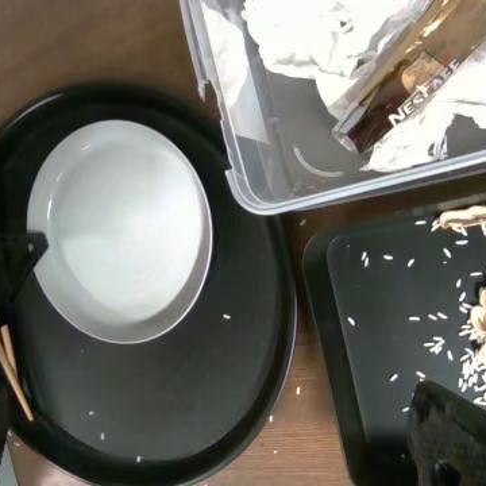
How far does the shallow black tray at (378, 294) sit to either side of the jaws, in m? right: 0.119 metres
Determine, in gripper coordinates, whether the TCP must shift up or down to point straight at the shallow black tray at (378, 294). down
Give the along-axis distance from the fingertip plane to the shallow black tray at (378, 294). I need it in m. around 0.192 metres
